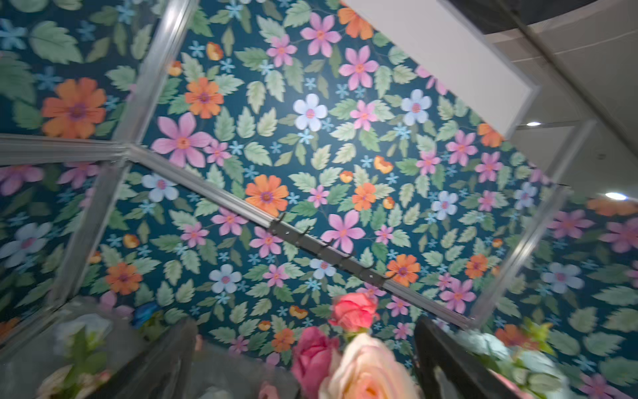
<question>Could you tell me the side and height adjustment to line the gripper up with the hot pink rose @ (315, 352)? Answer in a sentence.</question>
<answer>Jog 6 mm right and 105 mm down.</answer>
<question>How much reach is still needed along the approach axis to get level with the hot pink rose @ (315, 352)? Tell me briefly.</question>
<answer>Still 52 mm.</answer>
